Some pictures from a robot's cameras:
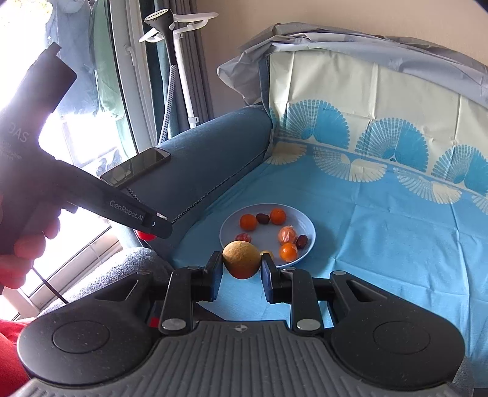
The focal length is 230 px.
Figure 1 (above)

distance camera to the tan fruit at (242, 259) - 12.7 cm.
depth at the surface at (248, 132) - 72.6 cm.
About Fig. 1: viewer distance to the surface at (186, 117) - 108.8 cm.
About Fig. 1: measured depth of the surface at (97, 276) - 32.4 cm.
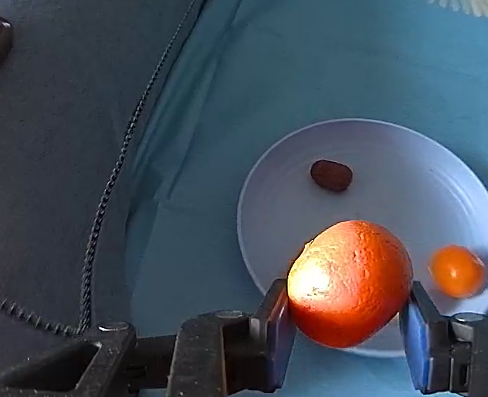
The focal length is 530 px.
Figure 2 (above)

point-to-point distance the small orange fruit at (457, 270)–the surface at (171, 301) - 19.8 cm.
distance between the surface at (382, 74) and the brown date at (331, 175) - 15.5 cm.
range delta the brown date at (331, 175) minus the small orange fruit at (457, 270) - 6.0 cm.
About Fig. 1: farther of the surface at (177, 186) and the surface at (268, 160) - The surface at (268, 160).
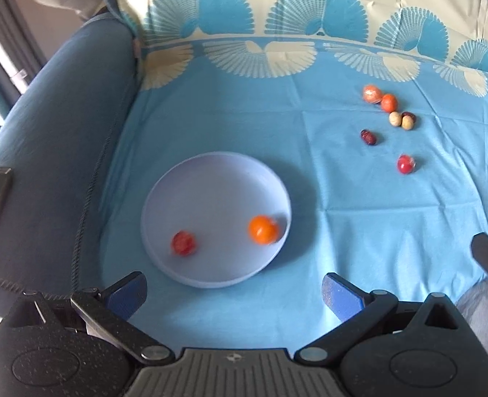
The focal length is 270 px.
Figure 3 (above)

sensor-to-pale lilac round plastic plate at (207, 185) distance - 39.4 cm.
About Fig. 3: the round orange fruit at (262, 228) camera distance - 32.8 cm.
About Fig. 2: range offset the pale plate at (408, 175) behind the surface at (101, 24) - 6.8 cm.
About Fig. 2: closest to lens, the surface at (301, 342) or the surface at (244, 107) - The surface at (301, 342).
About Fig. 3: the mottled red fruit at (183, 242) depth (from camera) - 32.7 cm.
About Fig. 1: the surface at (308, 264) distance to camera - 41.5 cm.
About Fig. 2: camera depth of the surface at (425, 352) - 10.3 cm.
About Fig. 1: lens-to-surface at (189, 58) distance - 92.2 cm.
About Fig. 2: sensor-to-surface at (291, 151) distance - 40.6 cm.
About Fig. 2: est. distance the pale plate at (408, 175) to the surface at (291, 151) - 9.9 cm.
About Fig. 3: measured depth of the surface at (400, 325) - 8.0 cm.
